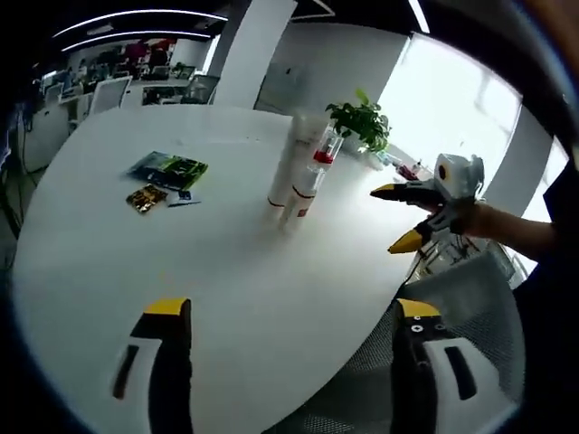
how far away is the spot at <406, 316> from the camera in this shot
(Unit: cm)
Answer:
7.8cm.
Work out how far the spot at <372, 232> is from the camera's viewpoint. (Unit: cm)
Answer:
42.0cm.
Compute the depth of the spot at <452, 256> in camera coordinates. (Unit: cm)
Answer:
151.7cm.
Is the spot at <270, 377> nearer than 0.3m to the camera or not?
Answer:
Yep.
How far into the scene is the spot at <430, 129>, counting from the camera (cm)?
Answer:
170.3cm.
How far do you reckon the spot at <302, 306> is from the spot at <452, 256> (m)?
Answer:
2.196m.
